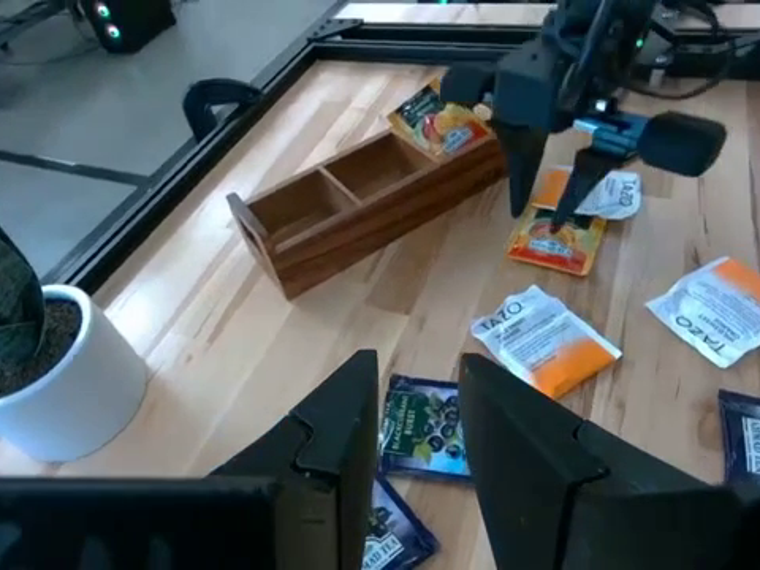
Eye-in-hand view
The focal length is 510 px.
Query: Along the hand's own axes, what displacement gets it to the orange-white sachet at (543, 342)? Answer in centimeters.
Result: right 9.9; down 9.5; forward 21.4
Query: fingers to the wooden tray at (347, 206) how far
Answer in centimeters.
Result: 31.5
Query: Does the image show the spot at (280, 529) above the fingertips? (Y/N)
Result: N
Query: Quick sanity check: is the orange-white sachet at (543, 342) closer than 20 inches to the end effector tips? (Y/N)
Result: Y
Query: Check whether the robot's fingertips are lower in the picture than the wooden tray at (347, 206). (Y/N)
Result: Y
